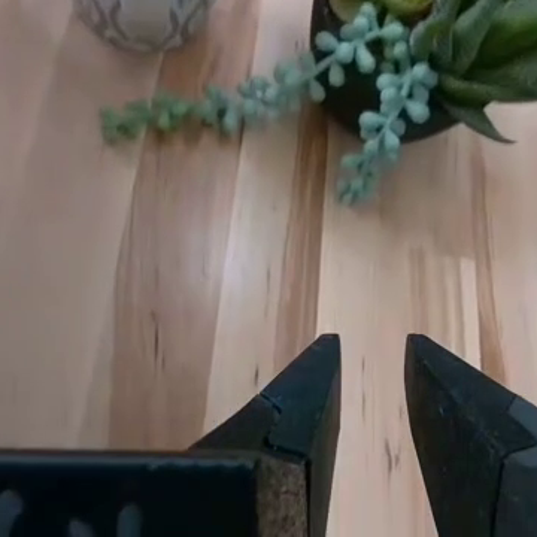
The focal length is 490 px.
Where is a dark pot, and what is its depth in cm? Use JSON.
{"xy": [352, 99], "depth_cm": 22.1}
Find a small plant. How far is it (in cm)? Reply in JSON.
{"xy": [488, 51], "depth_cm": 18.5}
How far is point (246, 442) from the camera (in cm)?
6.1
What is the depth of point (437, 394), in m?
0.081
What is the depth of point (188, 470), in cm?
3.5
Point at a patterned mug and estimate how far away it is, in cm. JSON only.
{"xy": [143, 24], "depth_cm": 21.0}
